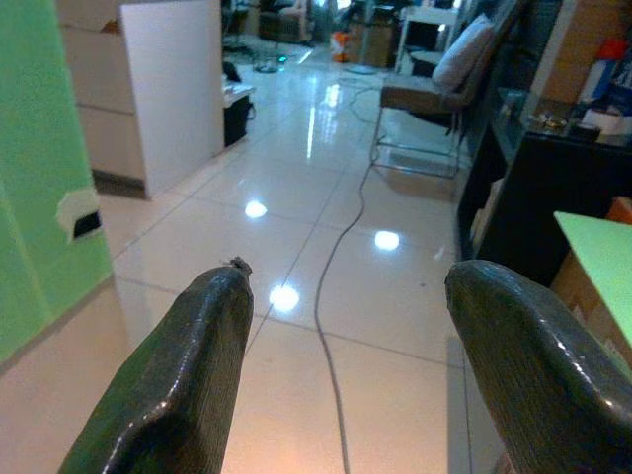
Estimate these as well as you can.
Q: Given the spot at (617,293) and the spot at (561,118), return the one closer to the camera.
A: the spot at (617,293)
Q: Tell me whether the spot at (36,235) is closer to the camera than the spot at (614,69).
A: yes
Q: Which has the lower depth value, the spot at (40,125) or the spot at (596,88)?
A: the spot at (40,125)
